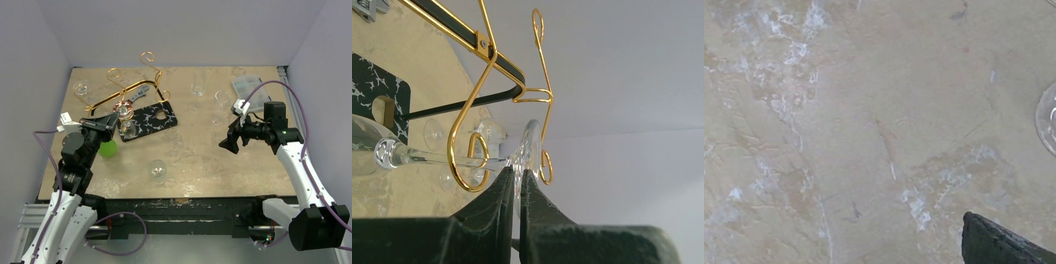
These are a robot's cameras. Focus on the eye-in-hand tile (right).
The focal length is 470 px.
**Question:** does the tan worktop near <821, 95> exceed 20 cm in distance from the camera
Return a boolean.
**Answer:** true

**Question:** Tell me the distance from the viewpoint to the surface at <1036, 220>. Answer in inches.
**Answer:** 12.6 in

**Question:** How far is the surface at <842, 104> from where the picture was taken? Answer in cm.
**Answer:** 33.9 cm

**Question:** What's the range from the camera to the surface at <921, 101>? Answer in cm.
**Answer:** 34.0 cm

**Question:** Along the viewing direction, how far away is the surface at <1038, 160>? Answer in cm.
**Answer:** 32.9 cm

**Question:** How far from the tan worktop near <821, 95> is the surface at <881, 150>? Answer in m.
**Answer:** 0.060 m

